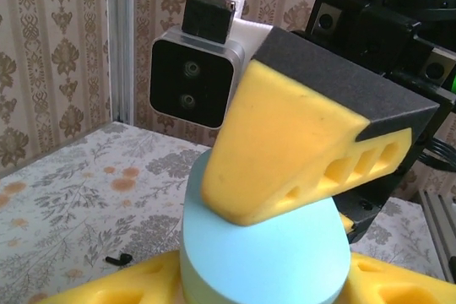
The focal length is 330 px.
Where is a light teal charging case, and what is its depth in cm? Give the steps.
Pixel: (263, 283)
Edges: (182, 236), (337, 296)
Apparent size = √((337 − 182)² + (296 − 236)²) = 166 px
True size ≈ 3.6 cm
Depth = focal length × true size / apparent size = 330 × 3.6 / 166 = 7.2 cm
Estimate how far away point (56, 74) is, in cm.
63.1
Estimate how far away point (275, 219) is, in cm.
7.9
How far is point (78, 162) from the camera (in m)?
0.604
